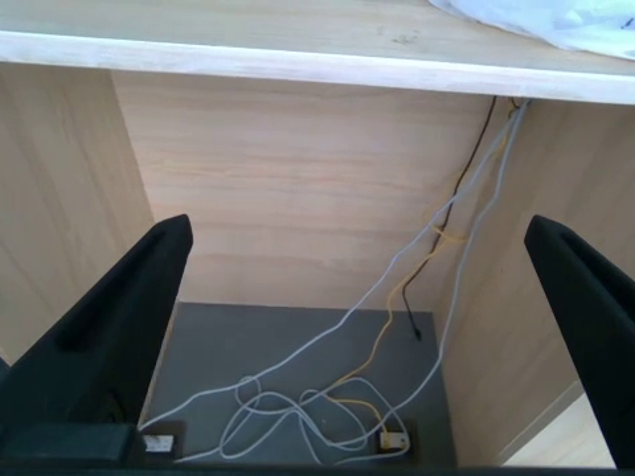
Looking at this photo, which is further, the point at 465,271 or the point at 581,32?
the point at 465,271

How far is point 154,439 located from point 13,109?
0.777 meters

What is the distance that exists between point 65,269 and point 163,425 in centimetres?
54.3

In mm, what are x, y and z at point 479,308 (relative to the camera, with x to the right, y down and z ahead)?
(348, 153, 950)

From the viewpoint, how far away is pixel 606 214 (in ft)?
1.901

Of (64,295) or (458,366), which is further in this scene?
(458,366)

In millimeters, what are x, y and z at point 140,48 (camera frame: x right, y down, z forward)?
(-99, -106, 259)

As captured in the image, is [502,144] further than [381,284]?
No

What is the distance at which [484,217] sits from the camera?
944 millimetres

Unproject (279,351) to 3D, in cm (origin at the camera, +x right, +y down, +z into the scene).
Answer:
(-9.7, 30.0, 118.6)

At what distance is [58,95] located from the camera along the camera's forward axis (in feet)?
2.195

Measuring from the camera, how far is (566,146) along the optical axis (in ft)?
2.198

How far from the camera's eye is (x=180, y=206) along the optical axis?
3.364 feet

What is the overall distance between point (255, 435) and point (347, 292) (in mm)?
423

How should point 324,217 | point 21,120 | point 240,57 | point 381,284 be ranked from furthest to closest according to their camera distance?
1. point 381,284
2. point 324,217
3. point 21,120
4. point 240,57

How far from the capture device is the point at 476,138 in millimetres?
873

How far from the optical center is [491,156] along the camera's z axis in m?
0.877

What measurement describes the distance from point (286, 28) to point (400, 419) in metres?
1.005

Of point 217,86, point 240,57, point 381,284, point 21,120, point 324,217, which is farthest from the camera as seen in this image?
point 381,284

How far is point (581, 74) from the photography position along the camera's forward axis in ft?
0.843

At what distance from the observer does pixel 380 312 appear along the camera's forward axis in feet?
4.145

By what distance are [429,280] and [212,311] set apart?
23.54 inches

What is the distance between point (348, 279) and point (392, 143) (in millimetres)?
425
